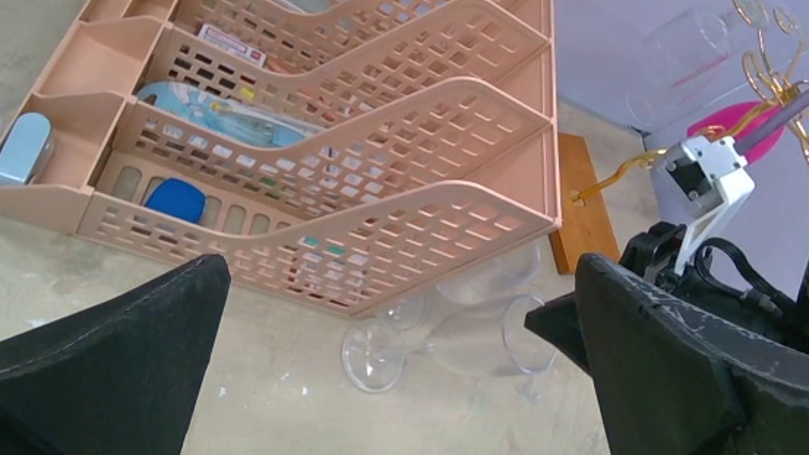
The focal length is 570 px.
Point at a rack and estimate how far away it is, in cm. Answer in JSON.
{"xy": [422, 70], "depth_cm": 48.5}
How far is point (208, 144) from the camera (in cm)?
46.3
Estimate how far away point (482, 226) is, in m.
0.369
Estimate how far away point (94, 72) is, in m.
0.474
